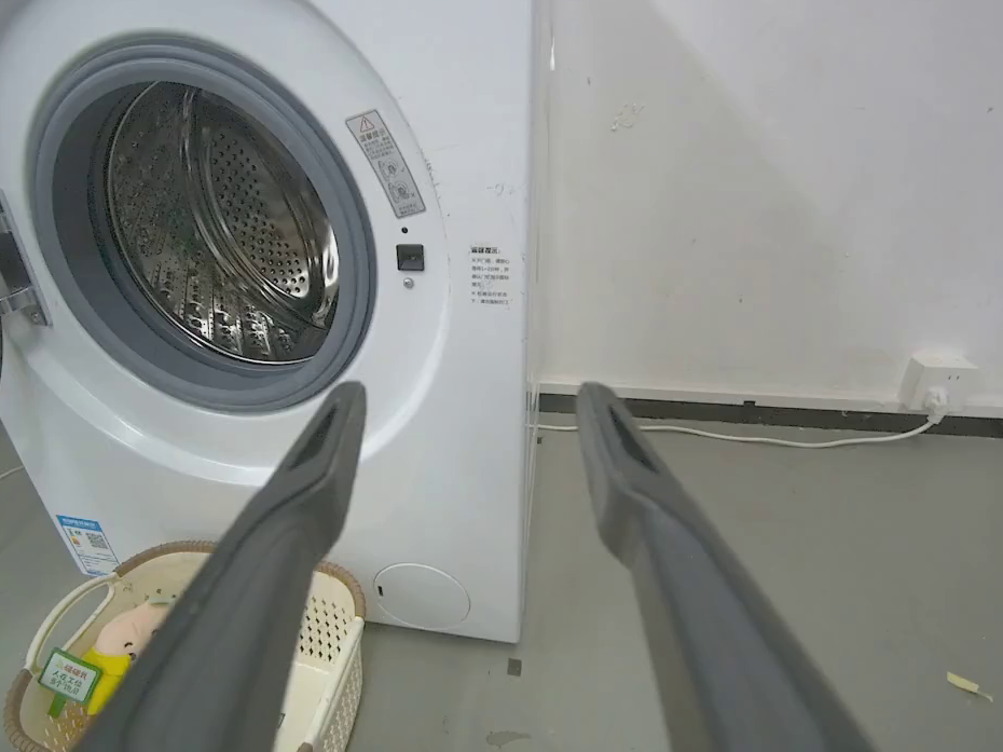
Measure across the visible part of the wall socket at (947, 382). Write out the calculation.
True size ≈ 11.4 cm
Endpoints: (902, 378), (975, 385)
Size in pixels = √((975 - 902)² + (385 - 378)²) = 73 px
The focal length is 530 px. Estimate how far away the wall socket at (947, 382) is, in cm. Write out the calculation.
Depth = focal length × true size / size in pixels = 530 × 11.4 / 73 = 82.8 cm
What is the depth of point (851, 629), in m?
0.626
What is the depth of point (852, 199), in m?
0.790
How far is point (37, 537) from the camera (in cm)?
83.8
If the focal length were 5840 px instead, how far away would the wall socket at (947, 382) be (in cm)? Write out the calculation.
Depth = focal length × true size / size in pixels = 5840 × 11.4 / 73 = 912.0 cm
